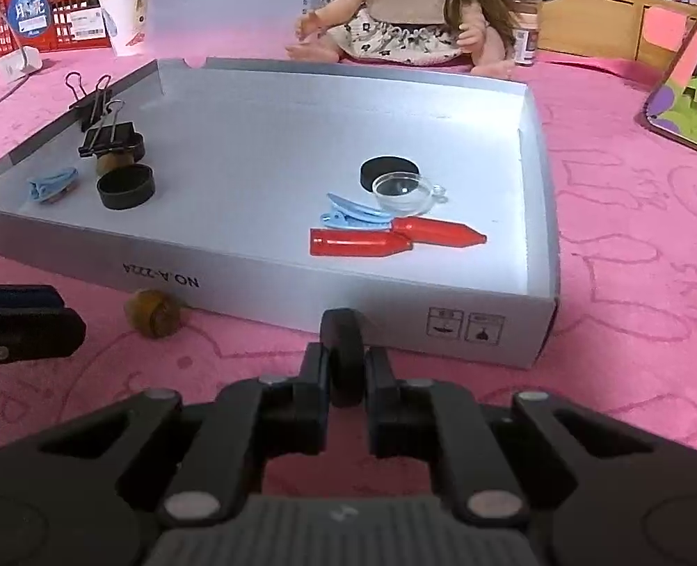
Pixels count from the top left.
What depth does the camera see point x=652, y=105 at in inches? Reply in plain English.
Point x=652, y=105 is at a depth of 13.5 inches.
Depth of point x=312, y=465 from the viewer in inches? Reply in plain English.
The picture puts point x=312, y=465 at a depth of 6.4 inches.
How far away from the viewer does point x=625, y=45 sit in inches? Reply in plain English.
The z-distance from the camera to point x=625, y=45 is 18.2 inches.
Camera distance of point x=473, y=497 in inches? Reply in plain English.
Point x=473, y=497 appears at a camera distance of 2.4 inches.
I'd like the distance from the camera to point x=650, y=54. Measure in inches. Reply in plain English.
Seen from the camera, point x=650, y=54 lies at a depth of 17.9 inches.
